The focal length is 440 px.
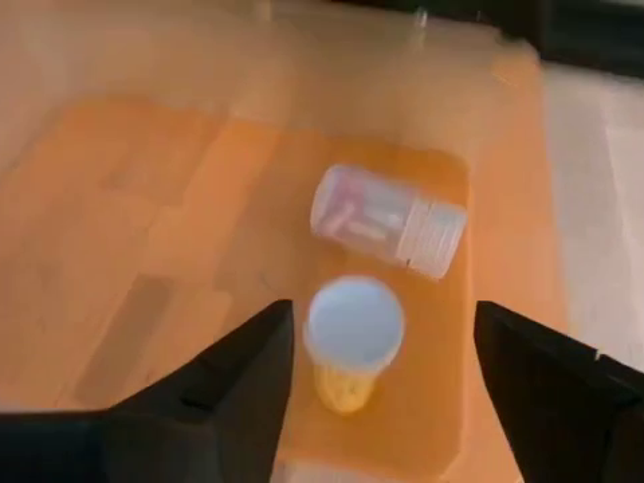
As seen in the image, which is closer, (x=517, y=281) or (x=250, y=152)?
(x=517, y=281)

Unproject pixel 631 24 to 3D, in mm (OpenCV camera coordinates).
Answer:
(220, -154, 294)

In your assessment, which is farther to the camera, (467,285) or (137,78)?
(137,78)

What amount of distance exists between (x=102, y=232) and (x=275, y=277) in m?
0.085

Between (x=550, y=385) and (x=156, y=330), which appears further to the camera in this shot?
(x=156, y=330)

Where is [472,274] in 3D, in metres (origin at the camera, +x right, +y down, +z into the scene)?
(0.070, 0.015, 0.198)

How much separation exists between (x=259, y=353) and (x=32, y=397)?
138mm

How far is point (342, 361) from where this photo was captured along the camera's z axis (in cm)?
11.3

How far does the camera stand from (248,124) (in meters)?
0.251

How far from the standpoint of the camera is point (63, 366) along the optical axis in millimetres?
174

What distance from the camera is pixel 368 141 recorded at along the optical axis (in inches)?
9.67

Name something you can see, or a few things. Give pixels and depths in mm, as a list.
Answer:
- basket (89, 201): 219 mm

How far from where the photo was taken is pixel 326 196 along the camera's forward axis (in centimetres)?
19.8

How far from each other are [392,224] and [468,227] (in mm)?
48

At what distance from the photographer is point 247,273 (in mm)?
198

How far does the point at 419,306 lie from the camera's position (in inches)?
7.44

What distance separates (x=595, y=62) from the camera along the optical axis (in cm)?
28.0

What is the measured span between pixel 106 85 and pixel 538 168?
0.813 ft
